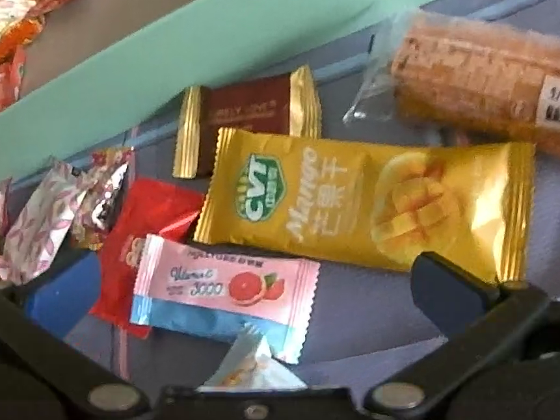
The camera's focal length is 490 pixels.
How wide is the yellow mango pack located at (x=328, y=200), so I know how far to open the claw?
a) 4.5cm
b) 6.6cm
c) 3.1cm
a

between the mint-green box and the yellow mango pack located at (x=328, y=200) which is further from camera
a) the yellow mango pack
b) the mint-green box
b

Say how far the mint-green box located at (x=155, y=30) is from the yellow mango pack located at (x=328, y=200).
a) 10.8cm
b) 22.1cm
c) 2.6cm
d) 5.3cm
a

